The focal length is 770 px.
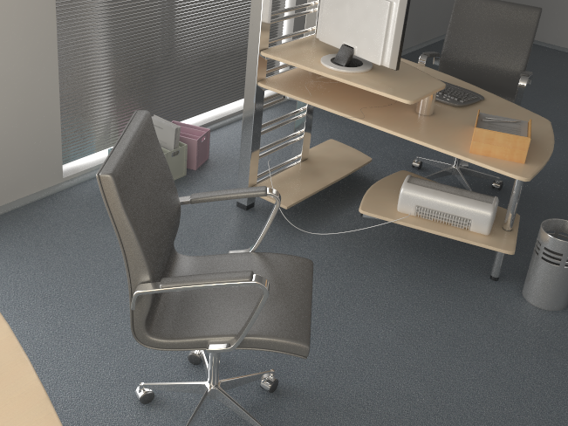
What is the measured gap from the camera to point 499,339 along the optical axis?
3.37 meters

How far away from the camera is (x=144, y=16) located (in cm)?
427

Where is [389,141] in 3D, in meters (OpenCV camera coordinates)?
(0.70, -0.47, 5.10)

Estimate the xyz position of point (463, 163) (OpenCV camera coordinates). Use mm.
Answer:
(1108, -306, 4794)

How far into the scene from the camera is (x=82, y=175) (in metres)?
4.25

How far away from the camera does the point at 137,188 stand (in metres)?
2.31

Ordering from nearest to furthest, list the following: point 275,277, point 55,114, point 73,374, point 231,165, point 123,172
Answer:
point 123,172, point 275,277, point 73,374, point 55,114, point 231,165

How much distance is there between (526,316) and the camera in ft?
11.6

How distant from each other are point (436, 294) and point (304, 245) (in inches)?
27.2

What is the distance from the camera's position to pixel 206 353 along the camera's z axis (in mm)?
3107

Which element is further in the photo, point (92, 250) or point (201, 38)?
point (201, 38)

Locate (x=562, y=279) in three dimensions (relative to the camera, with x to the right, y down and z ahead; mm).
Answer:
(1244, 297, 3510)

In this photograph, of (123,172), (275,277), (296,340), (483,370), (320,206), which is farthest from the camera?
(320,206)

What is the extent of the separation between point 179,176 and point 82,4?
108 centimetres

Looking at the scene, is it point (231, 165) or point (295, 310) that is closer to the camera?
point (295, 310)

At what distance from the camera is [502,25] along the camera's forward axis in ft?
14.3

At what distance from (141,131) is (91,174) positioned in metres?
1.96

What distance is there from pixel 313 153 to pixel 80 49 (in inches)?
56.5

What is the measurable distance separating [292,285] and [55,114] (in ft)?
6.36

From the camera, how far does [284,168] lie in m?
4.35

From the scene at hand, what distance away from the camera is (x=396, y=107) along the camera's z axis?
143 inches

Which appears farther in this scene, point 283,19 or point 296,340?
point 283,19

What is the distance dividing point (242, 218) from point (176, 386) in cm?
140
